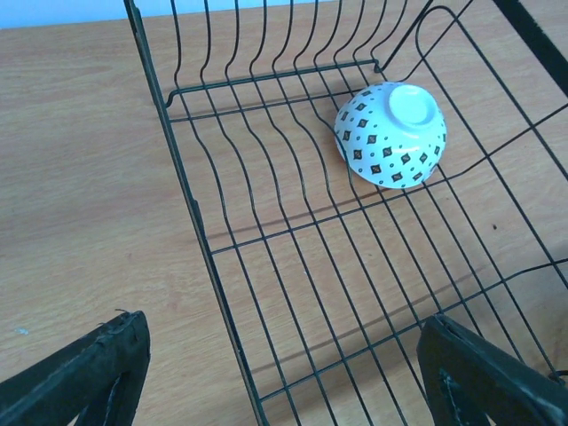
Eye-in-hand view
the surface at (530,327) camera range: 34.6 cm.
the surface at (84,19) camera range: 37.7 cm.
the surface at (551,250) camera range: 39.2 cm.
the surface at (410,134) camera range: 31.3 cm.
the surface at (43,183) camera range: 30.2 cm.
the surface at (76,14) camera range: 36.9 cm.
